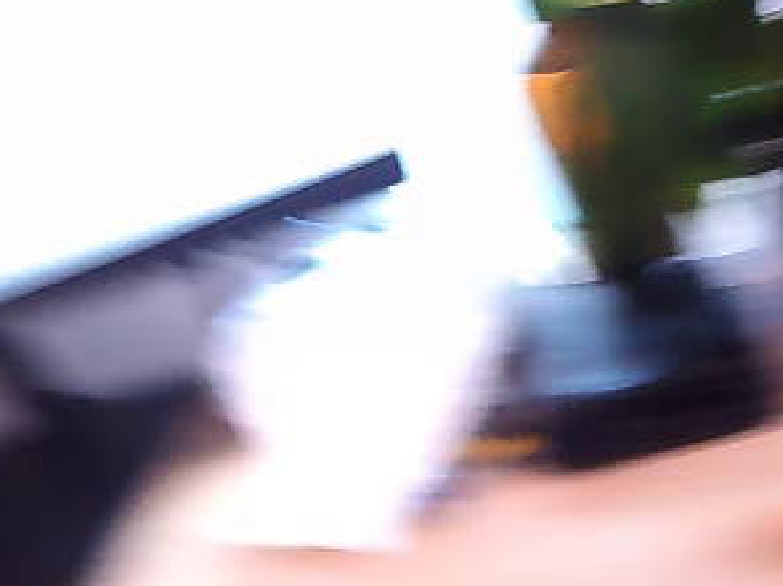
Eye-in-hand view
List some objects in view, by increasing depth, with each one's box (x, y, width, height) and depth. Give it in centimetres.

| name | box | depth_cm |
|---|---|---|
| black plastic object | [486, 260, 286, 209] | 42.8 |
| white plastic bag | [210, 215, 294, 334] | 46.4 |

